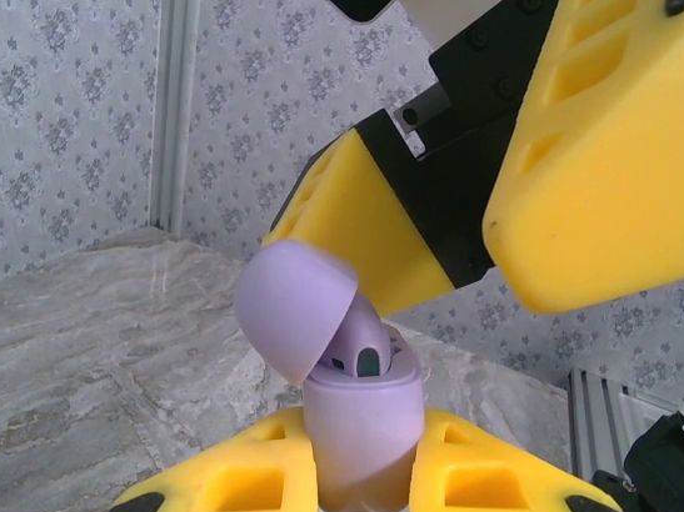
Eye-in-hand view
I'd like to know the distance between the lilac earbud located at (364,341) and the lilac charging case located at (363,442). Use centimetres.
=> They're about 1.5 centimetres apart.
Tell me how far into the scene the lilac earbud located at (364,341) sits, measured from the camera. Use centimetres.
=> Depth: 7.6 centimetres.
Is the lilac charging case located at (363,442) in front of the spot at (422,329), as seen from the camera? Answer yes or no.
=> Yes
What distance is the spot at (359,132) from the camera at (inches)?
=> 5.6 inches.
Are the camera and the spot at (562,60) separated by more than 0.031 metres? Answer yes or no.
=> Yes
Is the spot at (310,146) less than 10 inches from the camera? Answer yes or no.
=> No
